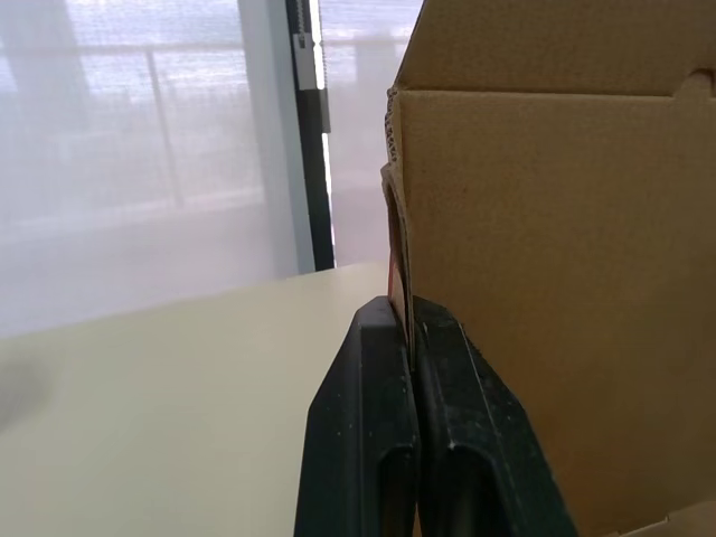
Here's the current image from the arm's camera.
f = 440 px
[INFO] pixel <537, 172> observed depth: 11 cm
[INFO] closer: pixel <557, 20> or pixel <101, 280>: pixel <557, 20>
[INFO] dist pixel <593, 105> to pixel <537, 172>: 2 cm
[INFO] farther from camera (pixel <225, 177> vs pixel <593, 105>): pixel <225, 177>
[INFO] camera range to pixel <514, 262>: 11 cm
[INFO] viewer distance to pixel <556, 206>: 11 cm
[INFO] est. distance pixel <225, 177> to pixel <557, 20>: 64 cm
